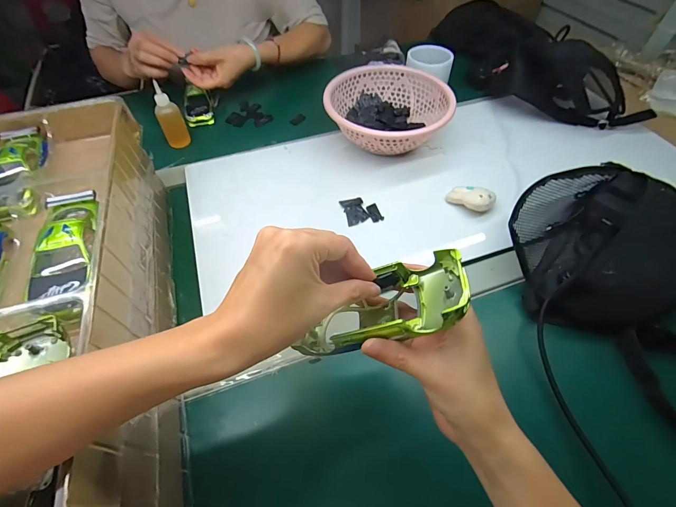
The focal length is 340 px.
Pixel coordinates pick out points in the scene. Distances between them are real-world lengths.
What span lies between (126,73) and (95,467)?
2.297 ft

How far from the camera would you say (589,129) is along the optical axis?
0.593 metres

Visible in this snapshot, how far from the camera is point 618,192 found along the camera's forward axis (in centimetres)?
43.9

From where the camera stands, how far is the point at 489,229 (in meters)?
0.463

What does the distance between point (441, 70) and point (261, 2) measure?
393 millimetres

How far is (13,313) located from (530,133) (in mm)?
740

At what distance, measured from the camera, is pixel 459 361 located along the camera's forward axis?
0.721ft

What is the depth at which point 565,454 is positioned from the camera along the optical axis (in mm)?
319

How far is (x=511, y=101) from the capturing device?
2.121 feet

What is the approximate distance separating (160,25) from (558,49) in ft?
2.431

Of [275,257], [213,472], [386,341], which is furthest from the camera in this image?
[213,472]

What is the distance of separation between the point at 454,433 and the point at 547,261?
0.303 metres

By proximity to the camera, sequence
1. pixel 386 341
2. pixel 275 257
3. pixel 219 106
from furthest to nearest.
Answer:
pixel 219 106 > pixel 386 341 > pixel 275 257

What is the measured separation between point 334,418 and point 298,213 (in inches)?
10.83

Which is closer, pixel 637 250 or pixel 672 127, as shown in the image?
pixel 637 250

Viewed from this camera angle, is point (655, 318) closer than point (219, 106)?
Yes

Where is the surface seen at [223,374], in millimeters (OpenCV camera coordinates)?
(-65, 69, 191)

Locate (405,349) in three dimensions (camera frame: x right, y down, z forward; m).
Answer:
(0.044, 0.062, 0.217)

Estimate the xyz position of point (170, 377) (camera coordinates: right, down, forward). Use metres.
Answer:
(-0.088, 0.065, 0.177)

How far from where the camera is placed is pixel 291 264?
7.59 inches

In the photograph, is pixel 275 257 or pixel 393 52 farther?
pixel 393 52

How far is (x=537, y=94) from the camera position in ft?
2.009

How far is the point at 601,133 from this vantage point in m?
0.585
